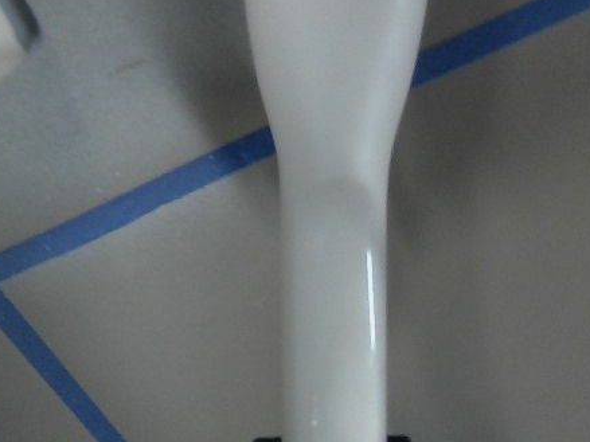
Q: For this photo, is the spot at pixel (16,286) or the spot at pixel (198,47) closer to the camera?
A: the spot at pixel (198,47)
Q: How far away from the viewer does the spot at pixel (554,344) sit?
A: 25.5cm
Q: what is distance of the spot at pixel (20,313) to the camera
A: 21.8cm
